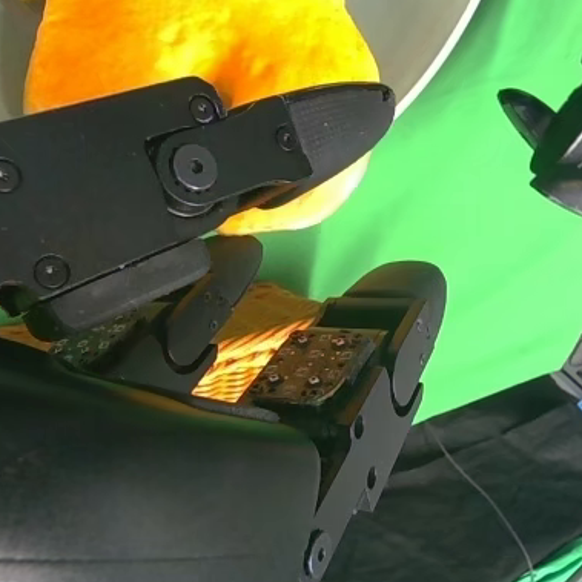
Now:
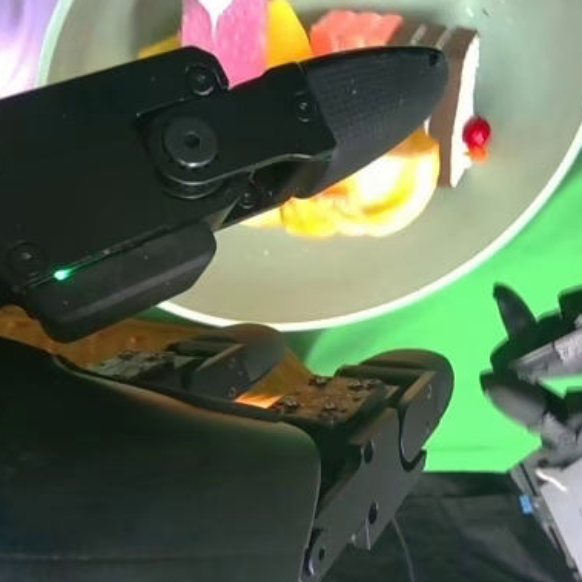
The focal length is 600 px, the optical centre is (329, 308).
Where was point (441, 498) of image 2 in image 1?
[501, 435]
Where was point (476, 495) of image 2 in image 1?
[535, 417]
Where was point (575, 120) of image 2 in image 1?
out of view
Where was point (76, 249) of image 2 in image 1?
on the gripper
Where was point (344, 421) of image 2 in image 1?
on the gripper
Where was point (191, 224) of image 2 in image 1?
on the gripper
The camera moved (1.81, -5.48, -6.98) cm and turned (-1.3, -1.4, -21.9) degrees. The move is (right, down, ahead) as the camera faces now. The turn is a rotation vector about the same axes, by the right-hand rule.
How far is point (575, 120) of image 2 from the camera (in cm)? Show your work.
In image 1: out of view, so can't triangulate
Depth by eye ≈ 24.1 cm
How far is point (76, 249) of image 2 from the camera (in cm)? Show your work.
In image 1: it moves with the camera, so can't triangulate
Depth by eye ≈ 7.2 cm
